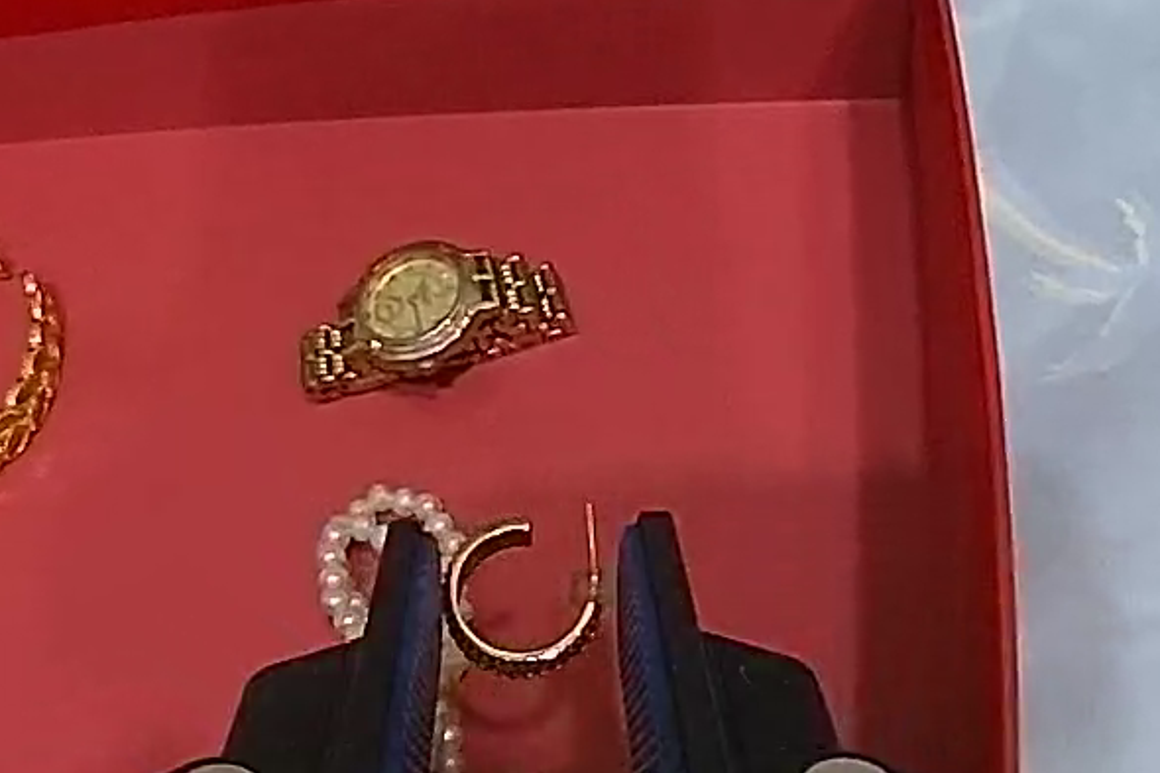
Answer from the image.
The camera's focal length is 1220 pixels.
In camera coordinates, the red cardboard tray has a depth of 8.7 inches.
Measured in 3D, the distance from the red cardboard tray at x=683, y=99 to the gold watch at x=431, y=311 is 2.6 inches.
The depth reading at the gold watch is 7.5 inches.
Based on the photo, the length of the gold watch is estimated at 1.7 inches.
